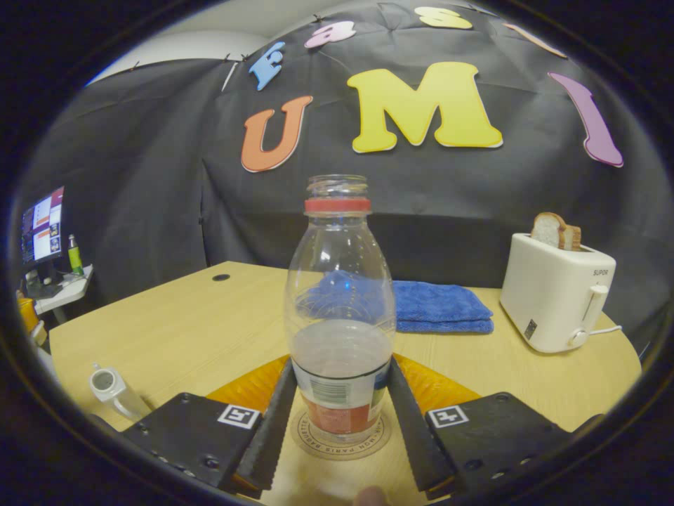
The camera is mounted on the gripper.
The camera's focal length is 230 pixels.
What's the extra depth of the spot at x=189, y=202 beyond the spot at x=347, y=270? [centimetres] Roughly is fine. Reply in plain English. 80cm.
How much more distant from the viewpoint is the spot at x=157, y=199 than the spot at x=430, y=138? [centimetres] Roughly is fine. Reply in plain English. I'd say 31cm.
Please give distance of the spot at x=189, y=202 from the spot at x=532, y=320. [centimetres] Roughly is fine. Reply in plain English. My estimate is 126cm.
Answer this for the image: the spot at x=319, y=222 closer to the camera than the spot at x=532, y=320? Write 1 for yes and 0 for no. 1
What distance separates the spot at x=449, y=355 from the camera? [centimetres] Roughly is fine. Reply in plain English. It's roughly 26cm from the lens.
